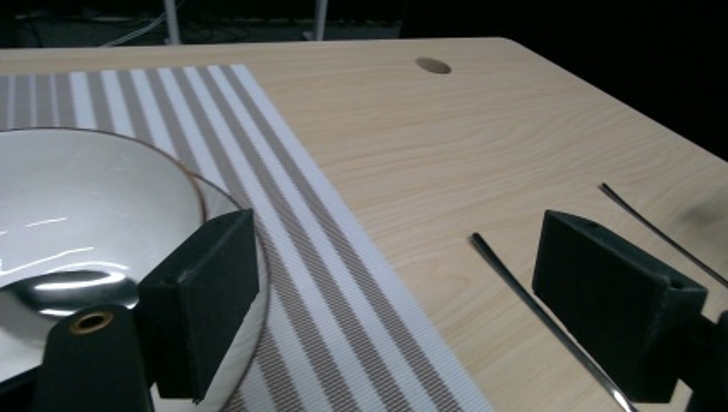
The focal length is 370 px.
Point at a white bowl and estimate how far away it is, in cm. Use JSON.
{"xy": [102, 208], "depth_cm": 16.5}
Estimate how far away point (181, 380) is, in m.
0.066
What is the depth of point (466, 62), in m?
0.526
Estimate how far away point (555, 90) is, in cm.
51.9
